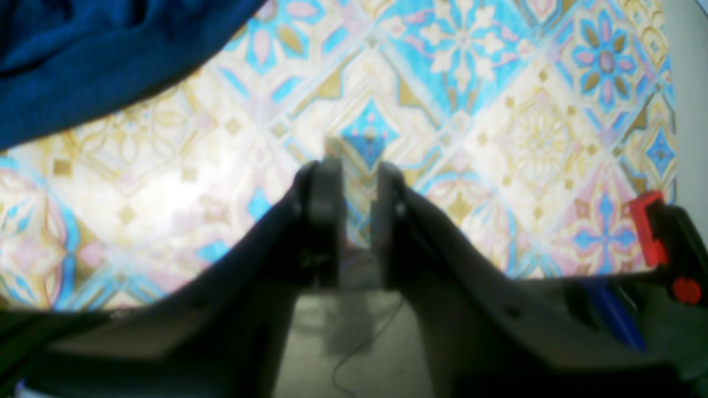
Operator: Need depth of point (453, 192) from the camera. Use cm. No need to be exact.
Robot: 20 centimeters
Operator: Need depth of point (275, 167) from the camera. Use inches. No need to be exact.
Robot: 7 inches
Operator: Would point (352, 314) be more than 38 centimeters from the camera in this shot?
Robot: no
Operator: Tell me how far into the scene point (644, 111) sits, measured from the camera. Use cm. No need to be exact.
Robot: 25 centimeters
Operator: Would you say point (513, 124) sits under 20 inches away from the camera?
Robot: yes
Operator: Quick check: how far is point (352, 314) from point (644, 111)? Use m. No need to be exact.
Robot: 0.29 meters
